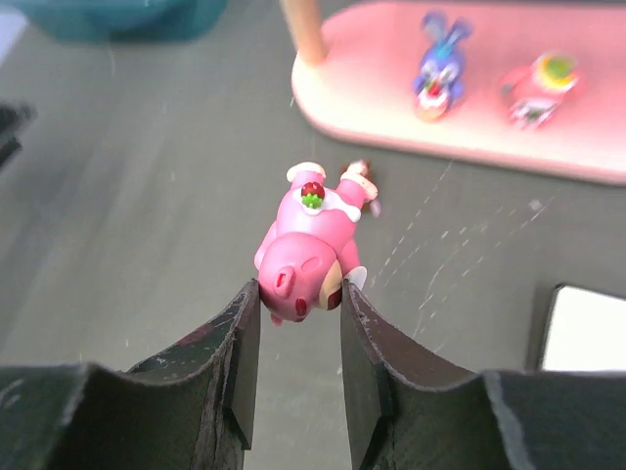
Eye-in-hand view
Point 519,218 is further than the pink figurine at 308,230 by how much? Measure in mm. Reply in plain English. By about 183 mm.
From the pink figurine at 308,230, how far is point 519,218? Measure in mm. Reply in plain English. Best guess: 257 mm.
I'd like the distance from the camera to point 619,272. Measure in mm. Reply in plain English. Its depth is about 295 mm.
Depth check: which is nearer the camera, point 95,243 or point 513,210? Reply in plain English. Point 513,210 is nearer.
